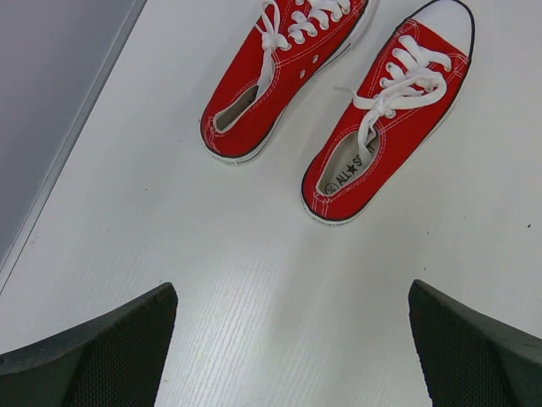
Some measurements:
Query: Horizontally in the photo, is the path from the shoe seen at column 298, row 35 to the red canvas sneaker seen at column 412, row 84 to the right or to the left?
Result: right
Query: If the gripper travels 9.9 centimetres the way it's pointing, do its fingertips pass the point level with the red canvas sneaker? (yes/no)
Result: No
